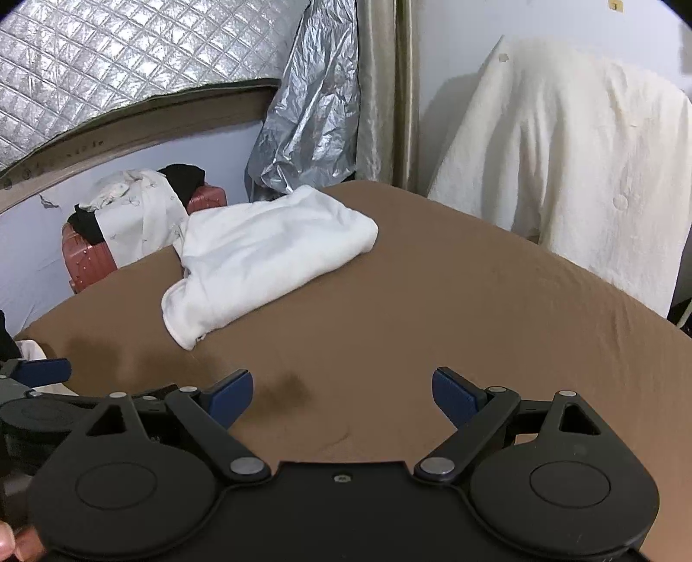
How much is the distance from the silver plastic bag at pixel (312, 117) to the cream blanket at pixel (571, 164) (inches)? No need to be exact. 35in
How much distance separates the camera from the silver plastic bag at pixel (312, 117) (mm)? 1056mm
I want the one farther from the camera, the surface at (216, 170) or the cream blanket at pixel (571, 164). the surface at (216, 170)
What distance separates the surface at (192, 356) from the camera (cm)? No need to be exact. 40cm
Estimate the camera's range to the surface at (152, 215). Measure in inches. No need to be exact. 24in
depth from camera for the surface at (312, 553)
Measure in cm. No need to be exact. 4cm
